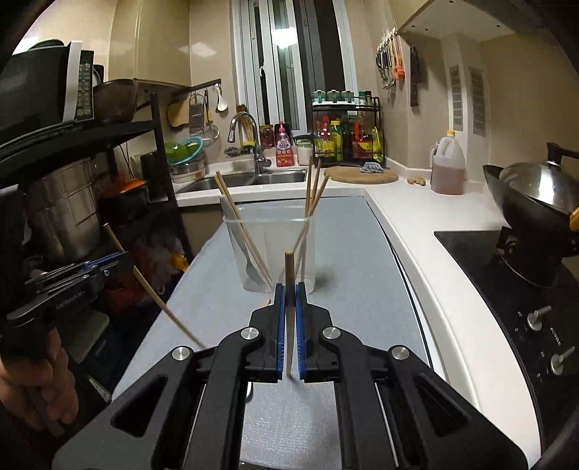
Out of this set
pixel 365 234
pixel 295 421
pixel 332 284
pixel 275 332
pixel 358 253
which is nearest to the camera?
pixel 275 332

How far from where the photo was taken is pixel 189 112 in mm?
1217

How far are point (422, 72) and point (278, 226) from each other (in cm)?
92.3

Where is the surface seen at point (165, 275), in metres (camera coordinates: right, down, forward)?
(-0.591, 0.186, 0.938)

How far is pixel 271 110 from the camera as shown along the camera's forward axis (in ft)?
4.242

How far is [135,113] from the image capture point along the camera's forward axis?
35.44 inches

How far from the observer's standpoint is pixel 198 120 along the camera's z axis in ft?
4.077

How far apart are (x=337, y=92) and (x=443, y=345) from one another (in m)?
1.217

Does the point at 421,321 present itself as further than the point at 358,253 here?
No

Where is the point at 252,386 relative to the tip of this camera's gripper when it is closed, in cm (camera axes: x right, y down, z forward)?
(-4.9, 16.1, 11.2)

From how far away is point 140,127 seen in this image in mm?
611

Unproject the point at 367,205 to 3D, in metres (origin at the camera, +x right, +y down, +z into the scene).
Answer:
(0.271, -0.108, 0.729)

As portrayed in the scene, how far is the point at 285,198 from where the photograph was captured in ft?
2.789

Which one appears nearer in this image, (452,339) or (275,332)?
(275,332)

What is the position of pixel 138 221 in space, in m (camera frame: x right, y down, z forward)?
(-0.584, -0.057, 0.715)

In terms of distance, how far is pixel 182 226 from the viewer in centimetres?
95.0

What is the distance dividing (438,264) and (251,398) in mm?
375

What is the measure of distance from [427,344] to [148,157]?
4.045ft

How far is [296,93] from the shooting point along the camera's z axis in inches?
47.64

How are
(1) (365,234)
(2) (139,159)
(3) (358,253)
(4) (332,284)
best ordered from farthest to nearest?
(2) (139,159) > (1) (365,234) > (3) (358,253) > (4) (332,284)

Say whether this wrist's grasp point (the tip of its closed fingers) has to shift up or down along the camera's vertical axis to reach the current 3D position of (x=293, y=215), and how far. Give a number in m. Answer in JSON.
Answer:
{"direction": "up", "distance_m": 0.071}

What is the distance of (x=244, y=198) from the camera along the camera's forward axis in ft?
2.857

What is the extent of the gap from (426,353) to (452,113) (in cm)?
94.2

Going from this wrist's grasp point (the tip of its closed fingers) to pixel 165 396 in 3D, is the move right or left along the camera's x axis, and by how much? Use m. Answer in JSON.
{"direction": "left", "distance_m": 0.036}

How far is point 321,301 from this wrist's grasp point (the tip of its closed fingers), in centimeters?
26.5

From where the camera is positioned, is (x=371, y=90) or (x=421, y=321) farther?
(x=371, y=90)

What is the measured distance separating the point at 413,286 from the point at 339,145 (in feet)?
3.199
